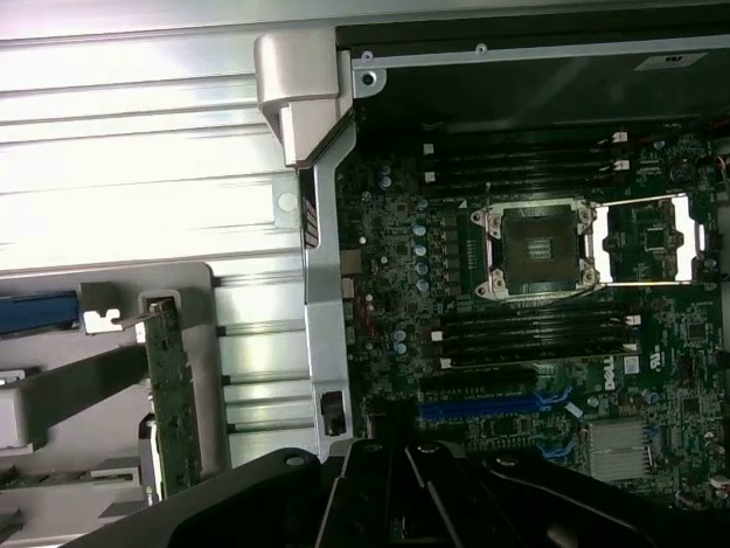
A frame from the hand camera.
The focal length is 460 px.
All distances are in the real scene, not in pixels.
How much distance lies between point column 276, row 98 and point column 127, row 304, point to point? 0.241 m
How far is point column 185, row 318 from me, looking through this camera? 0.329 m
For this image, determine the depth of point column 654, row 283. 0.349 m
